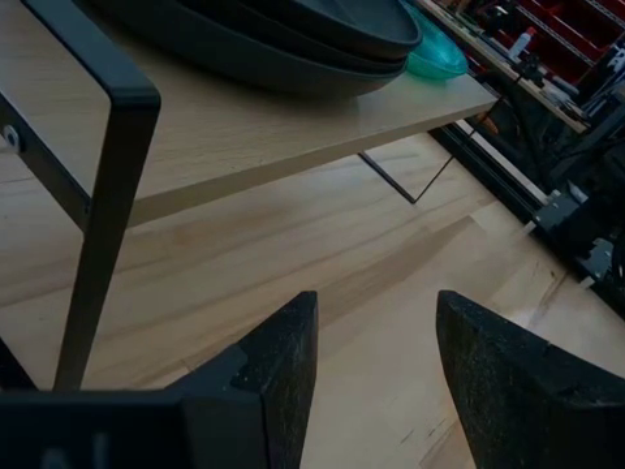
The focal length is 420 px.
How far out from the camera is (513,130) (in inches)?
107.24

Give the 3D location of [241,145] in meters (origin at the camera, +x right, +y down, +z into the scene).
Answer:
(-0.026, -0.033, 0.157)

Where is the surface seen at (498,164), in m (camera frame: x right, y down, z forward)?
(0.321, -0.120, 0.707)

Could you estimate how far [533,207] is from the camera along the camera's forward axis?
63.9 cm

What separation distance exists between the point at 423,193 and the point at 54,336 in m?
0.430

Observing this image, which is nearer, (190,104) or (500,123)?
(190,104)

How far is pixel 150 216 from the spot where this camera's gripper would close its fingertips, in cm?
7.2

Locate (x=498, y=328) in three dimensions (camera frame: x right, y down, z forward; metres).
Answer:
(0.036, 0.018, 0.078)

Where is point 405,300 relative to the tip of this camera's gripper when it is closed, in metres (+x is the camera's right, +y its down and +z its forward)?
(0.067, 0.040, 0.271)

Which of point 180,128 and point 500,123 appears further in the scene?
point 500,123

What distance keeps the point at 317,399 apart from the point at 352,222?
0.197m

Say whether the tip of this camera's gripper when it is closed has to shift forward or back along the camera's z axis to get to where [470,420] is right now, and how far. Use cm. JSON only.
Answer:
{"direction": "back", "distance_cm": 2.6}

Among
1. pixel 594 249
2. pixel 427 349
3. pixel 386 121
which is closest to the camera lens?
pixel 386 121

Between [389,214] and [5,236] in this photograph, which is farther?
[389,214]

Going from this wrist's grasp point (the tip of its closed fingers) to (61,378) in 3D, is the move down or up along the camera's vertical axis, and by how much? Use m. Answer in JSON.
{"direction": "down", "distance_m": 0.031}

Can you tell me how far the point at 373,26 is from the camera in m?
0.243

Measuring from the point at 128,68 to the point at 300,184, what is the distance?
1.095 feet

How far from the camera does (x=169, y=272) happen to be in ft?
0.943

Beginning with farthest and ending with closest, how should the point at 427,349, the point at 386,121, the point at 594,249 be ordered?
the point at 594,249 > the point at 427,349 > the point at 386,121

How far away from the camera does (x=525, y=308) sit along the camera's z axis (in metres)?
0.467

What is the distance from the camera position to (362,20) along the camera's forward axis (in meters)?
0.247

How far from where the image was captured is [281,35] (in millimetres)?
152

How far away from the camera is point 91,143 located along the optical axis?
12.2 cm

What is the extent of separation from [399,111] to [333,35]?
108mm

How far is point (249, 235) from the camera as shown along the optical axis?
0.345m

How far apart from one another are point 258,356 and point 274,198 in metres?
0.327

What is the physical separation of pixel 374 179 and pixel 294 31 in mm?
364
